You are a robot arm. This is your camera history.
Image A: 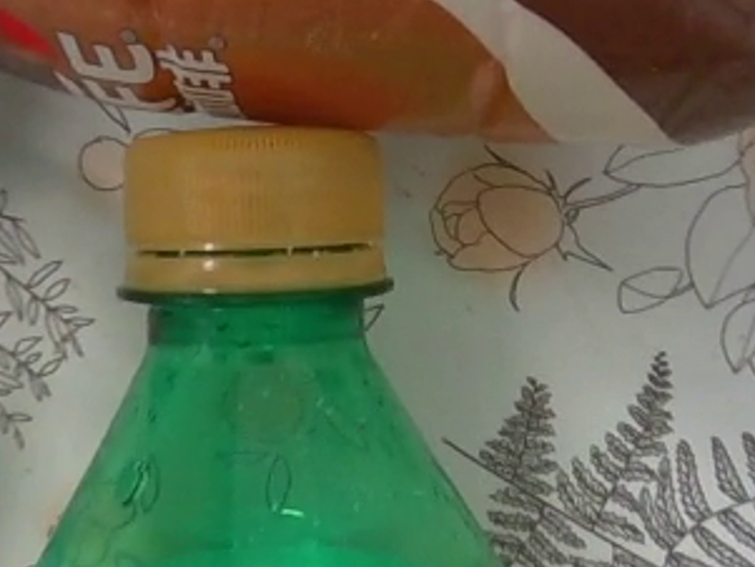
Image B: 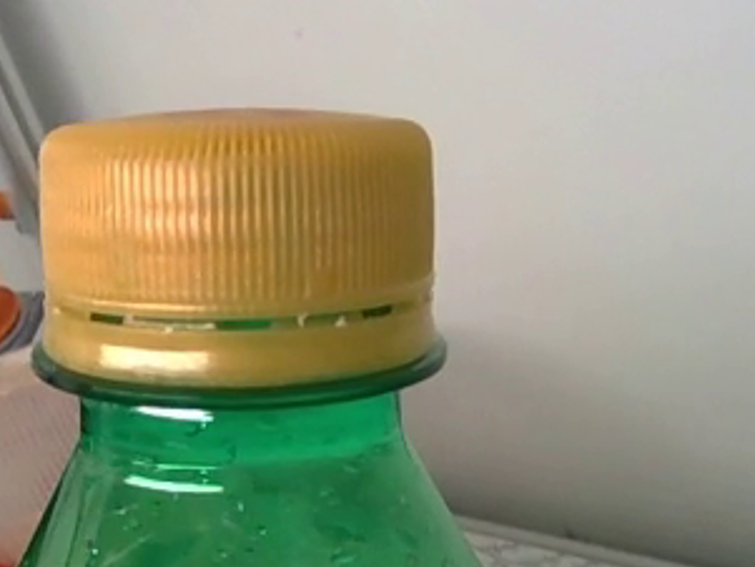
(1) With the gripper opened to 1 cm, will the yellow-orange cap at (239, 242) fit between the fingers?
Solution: no
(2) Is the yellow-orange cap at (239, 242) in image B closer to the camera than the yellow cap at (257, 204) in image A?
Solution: yes
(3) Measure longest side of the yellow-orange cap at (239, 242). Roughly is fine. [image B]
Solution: around 3 cm
